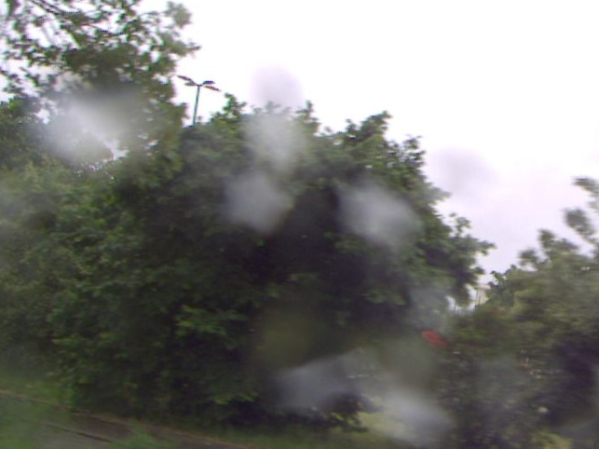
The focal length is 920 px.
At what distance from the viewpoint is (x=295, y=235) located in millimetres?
14918

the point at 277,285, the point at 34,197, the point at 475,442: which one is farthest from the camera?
the point at 34,197

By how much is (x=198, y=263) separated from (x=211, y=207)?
3.22 ft

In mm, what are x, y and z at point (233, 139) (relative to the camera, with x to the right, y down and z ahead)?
(-912, -1184, 14665)

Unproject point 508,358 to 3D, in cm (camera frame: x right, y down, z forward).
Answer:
(303, 185, 1328)

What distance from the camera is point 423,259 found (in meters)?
16.2

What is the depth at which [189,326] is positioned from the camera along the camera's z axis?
43.1ft

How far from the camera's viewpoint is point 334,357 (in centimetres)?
1436

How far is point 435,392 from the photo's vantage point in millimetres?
12654

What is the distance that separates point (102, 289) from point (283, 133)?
4.12 m

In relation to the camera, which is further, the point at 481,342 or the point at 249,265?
the point at 249,265

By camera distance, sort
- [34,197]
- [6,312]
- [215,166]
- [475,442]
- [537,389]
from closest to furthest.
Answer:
[537,389] < [475,442] < [215,166] < [34,197] < [6,312]

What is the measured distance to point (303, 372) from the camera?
15125mm

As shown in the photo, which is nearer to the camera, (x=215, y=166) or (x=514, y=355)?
(x=514, y=355)

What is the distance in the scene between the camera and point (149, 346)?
1496 centimetres

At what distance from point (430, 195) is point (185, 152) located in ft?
12.0

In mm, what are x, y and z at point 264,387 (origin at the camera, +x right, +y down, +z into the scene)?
(-517, 2324, 14000)

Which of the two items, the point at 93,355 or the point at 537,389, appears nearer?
the point at 537,389

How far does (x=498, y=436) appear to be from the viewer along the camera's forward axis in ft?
41.6

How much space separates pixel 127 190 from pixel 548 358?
7.07 m

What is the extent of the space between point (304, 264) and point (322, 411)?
3390 millimetres

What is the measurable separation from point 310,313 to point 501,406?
3.31 meters

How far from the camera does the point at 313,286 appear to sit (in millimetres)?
13809
